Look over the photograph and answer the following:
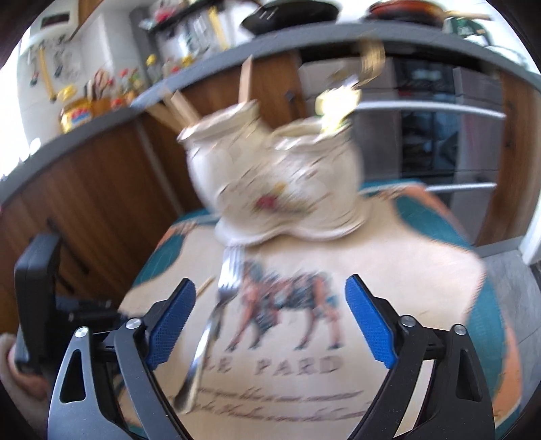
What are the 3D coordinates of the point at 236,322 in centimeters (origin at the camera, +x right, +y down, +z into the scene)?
(-3.2, 9.1, 17.5)

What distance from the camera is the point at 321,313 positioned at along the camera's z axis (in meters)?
0.159

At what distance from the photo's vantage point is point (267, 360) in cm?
13.8

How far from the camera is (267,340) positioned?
0.153m

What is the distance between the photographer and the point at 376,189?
0.270 m

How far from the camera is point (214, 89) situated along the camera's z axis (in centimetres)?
40.2

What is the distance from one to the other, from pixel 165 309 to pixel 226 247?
18.4 centimetres

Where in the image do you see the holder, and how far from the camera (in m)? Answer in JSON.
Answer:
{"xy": [274, 182], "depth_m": 0.188}

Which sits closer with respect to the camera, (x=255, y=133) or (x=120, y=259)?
(x=255, y=133)

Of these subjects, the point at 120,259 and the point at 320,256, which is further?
the point at 120,259

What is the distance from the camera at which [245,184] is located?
18.8 centimetres

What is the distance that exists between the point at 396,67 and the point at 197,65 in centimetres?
43.5

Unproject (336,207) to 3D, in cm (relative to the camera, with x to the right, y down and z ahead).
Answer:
(6.1, -1.5, 18.6)

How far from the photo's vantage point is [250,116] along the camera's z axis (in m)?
0.174

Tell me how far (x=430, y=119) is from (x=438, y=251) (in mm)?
1480

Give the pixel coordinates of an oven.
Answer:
[439,128]

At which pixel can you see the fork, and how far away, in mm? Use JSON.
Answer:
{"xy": [210, 334], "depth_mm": 168}

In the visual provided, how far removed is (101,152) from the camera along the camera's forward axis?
37.1cm

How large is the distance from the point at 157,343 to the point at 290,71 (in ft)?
1.569
